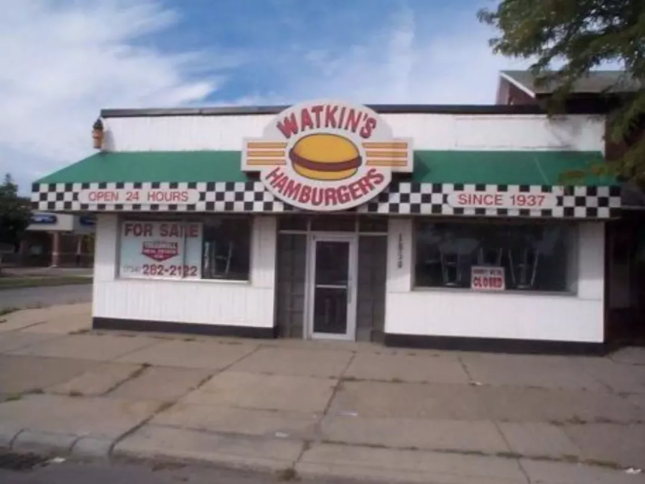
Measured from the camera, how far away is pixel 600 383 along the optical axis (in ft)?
31.7

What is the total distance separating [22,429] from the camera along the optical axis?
22.3 ft

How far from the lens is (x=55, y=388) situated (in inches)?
338

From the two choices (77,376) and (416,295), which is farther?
(416,295)

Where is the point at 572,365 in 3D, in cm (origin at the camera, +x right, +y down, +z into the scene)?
(406, 200, 1101)

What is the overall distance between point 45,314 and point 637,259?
1369 centimetres

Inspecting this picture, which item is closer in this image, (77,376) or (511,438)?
(511,438)

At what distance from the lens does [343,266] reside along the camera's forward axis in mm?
12859

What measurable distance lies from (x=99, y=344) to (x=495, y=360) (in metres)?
6.76

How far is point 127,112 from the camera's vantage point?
13415mm

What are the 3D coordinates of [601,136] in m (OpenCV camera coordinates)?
(4.91, -1.86, 11.91)

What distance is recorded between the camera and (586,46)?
10287 mm

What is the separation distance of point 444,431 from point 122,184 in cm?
760

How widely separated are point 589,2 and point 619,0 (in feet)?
1.54

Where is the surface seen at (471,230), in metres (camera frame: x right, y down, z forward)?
(2.73, -0.20, 12.37)

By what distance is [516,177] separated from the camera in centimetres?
1121

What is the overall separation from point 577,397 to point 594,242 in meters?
3.90

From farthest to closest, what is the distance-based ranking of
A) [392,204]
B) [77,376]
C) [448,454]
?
[392,204], [77,376], [448,454]

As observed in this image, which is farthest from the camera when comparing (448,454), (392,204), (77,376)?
(392,204)

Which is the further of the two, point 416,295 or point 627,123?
point 416,295

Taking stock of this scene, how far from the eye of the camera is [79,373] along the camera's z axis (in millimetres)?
9415

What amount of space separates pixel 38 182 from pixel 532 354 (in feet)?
31.0

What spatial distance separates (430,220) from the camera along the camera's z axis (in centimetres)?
1236
